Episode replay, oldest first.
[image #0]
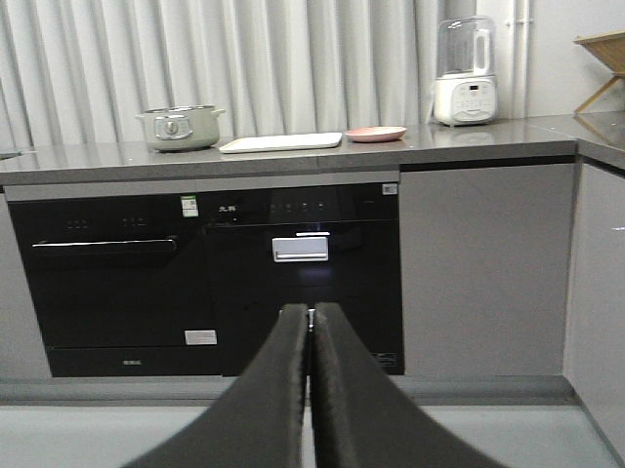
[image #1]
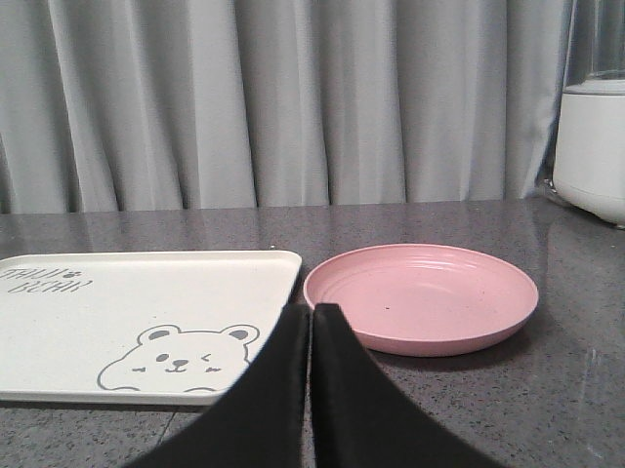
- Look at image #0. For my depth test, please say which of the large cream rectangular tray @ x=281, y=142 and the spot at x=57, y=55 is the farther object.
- The spot at x=57, y=55.
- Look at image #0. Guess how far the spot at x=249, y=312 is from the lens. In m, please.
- ~1.50 m.
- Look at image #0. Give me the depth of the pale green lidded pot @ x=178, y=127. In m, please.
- ~1.62 m.
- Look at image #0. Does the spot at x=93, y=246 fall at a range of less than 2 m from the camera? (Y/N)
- Y.
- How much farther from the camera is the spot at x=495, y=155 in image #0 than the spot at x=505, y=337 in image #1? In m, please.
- 0.91 m.
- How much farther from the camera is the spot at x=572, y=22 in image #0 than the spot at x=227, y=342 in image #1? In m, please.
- 1.26 m.
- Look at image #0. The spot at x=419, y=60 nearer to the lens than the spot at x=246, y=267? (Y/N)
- N.
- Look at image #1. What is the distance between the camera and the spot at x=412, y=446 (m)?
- ~0.06 m.
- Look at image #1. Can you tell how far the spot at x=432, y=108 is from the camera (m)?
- ~0.78 m.
